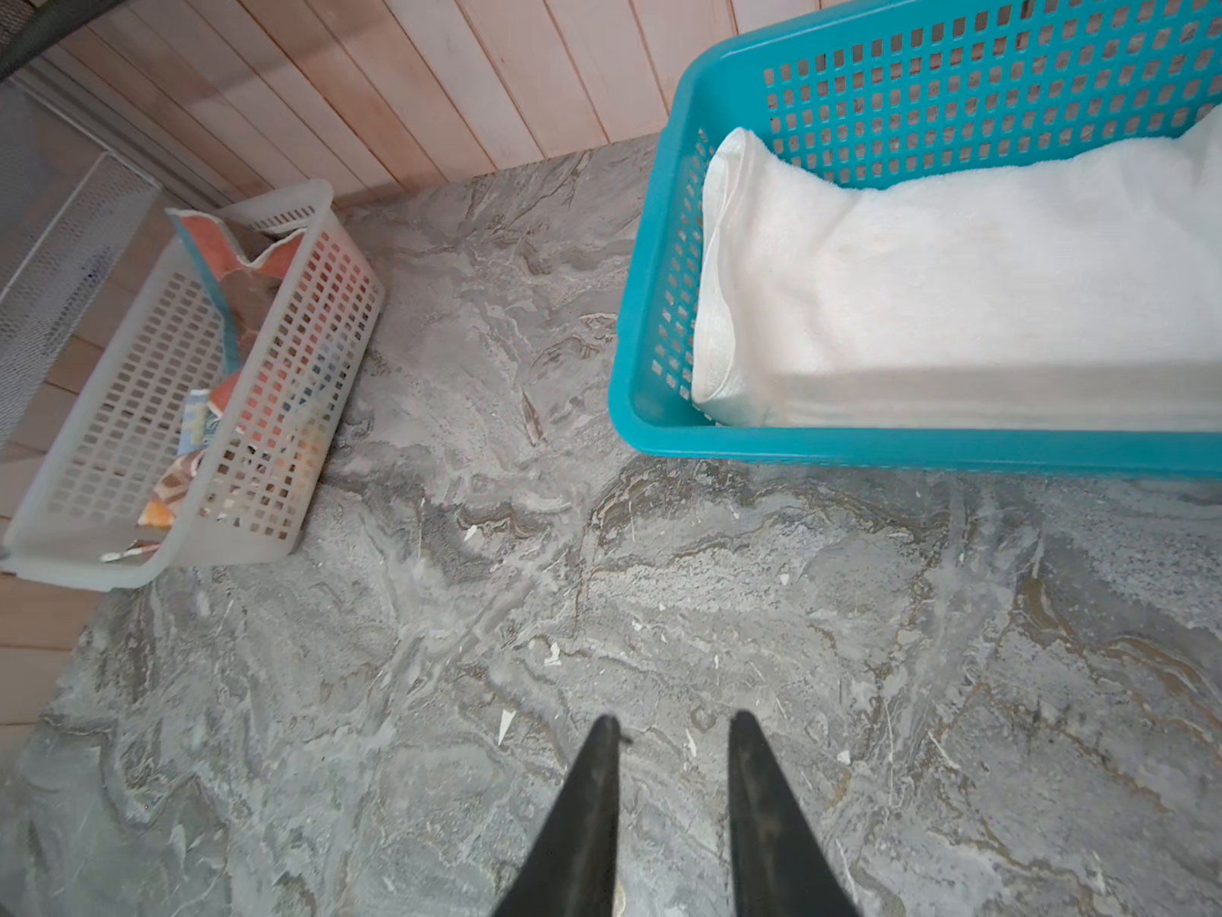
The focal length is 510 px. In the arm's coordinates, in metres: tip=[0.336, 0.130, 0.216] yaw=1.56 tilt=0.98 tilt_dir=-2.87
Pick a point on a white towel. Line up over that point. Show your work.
White towel: at (1198, 281)
Where the gripper would land: (815, 723)
Offset right in the picture ~ 0.208 m
Offset up in the picture ~ 0.180 m
Picture right, in the arm's axes = (cos(yaw), sin(yaw)) = (cos(1.56), sin(1.56)) = (0.011, 1.000)
Picture up, in the arm's axes = (-sin(yaw), cos(yaw)) = (-1.000, 0.011)
Move = offset right * picture right + offset up * picture up = 0.208 * (0.011, 1.000) + 0.180 * (-1.000, 0.011) = (-0.178, 0.210) m
New position = tip + move = (0.336, 0.130) + (-0.178, 0.210) = (0.158, 0.340) m
Distance to move = sqrt((-0.178)**2 + 0.210**2) = 0.275 m
Lined up before moving (within 0.02 m)? 0.275 >= 0.02, so no
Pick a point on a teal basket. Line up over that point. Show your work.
Teal basket: at (887, 93)
Where the gripper would land: (815, 723)
Offset right in the picture ~ 0.093 m
Offset up in the picture ~ 0.320 m
Picture right, in the arm's axes = (cos(yaw), sin(yaw)) = (cos(1.56), sin(1.56)) = (0.011, 1.000)
Picture up, in the arm's axes = (-sin(yaw), cos(yaw)) = (-1.000, 0.011)
Move = offset right * picture right + offset up * picture up = 0.093 * (0.011, 1.000) + 0.320 * (-1.000, 0.011) = (-0.319, 0.097) m
New position = tip + move = (0.336, 0.130) + (-0.319, 0.097) = (0.017, 0.227) m
Distance to move = sqrt((-0.319)**2 + 0.097**2) = 0.333 m
Lined up before moving (within 0.02 m)? 0.333 >= 0.02, so no
